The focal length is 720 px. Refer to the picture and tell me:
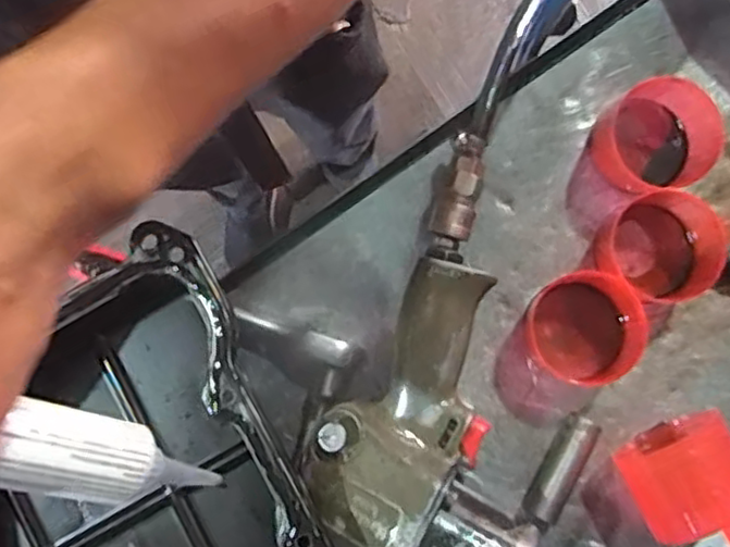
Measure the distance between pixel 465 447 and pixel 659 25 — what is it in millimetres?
294

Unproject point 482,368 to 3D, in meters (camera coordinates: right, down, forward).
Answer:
(0.075, 0.060, 0.459)

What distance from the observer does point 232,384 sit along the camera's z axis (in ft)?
1.286

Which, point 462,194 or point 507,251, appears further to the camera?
point 507,251

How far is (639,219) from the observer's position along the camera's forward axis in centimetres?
46.0

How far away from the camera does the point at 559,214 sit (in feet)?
1.514

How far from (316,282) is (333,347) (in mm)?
48

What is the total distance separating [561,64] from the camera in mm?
455

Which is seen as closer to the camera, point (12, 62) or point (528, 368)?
point (12, 62)

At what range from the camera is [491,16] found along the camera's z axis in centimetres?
131.3

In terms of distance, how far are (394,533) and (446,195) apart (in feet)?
0.621

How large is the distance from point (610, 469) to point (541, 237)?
150mm

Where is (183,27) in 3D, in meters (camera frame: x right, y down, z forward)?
(-0.058, -0.079, 0.234)

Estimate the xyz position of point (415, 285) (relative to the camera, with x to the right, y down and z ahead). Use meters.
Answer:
(0.030, 0.006, 0.417)

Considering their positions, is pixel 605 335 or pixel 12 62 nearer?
pixel 12 62

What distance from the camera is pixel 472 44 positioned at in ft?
4.324

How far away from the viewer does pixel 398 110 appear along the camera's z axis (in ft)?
4.431

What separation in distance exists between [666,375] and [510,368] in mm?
99

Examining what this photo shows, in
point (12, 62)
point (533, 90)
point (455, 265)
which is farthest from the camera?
point (533, 90)

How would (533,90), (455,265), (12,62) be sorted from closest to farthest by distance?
(12,62) → (455,265) → (533,90)

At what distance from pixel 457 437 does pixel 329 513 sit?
81 millimetres

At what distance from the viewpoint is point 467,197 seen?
420mm

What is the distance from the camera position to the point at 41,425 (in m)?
0.268
